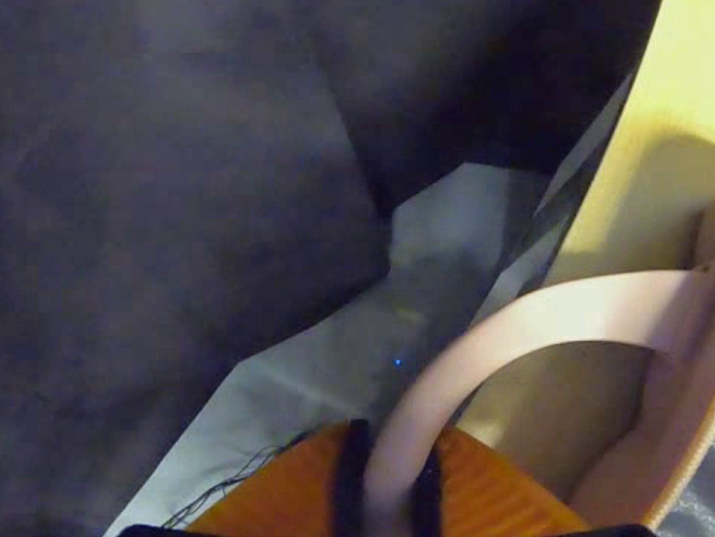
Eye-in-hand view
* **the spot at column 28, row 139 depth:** 267 mm
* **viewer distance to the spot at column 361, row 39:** 385 mm
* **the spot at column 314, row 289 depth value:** 668 mm
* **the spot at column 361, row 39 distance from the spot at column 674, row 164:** 312 mm
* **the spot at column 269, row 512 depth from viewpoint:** 89 mm
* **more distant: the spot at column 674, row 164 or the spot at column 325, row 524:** the spot at column 674, row 164
